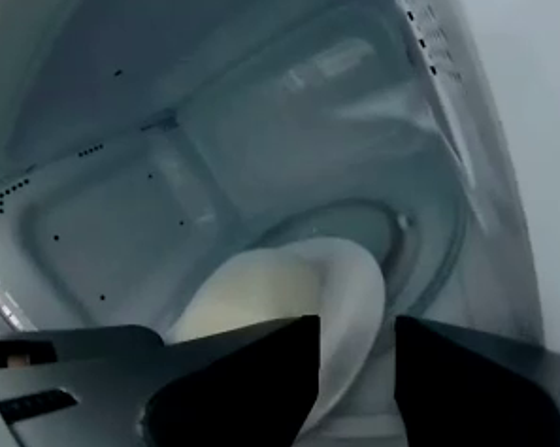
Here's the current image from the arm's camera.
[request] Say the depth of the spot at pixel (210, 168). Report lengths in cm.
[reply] It's about 37.6 centimeters away.
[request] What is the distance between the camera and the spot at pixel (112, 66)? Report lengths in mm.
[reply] Roughly 184 millimeters.
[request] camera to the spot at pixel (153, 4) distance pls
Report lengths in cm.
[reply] 14.0 centimeters, roughly.
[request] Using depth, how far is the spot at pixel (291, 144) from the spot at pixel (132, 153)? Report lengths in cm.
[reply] approx 17.9 centimeters
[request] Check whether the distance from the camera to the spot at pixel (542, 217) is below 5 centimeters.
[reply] Yes.
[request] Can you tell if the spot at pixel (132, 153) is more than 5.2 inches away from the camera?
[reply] Yes.
